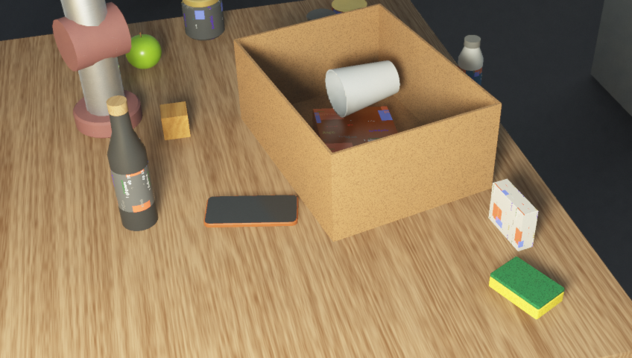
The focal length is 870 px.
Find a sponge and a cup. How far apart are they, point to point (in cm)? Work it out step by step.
Sponge: at (526, 287), depth: about 125.3 cm
Cup: at (361, 86), depth: about 155.0 cm
Offset across the image: about 39.1 cm
Depth offset = 155.0 - 125.3 = 29.7 cm
Straight-line distance = sqrt(offset across the image^2 + depth offset^2) = sqrt(39.1^2 + 29.7^2) = 49.1 cm
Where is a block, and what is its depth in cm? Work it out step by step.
Position in the image: (174, 121)
Edges: (172, 103), (177, 138)
Apparent size = sqrt((177 - 172)^2 + (138 - 103)^2) = 35 px
Actual size: about 6.7 cm
Distance from the camera = focal length * actual size / apparent size = 870 * 6.7 / 35 = 166.5 cm
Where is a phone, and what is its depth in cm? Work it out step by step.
Position in the image: (251, 211)
Edges: (205, 212), (297, 210)
Apparent size = sqrt((297 - 205)^2 + (212 - 210)^2) = 92 px
Actual size: about 15.3 cm
Distance from the camera = focal length * actual size / apparent size = 870 * 15.3 / 92 = 144.7 cm
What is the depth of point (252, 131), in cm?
162.7
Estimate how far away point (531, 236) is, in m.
1.342
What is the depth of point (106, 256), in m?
1.370
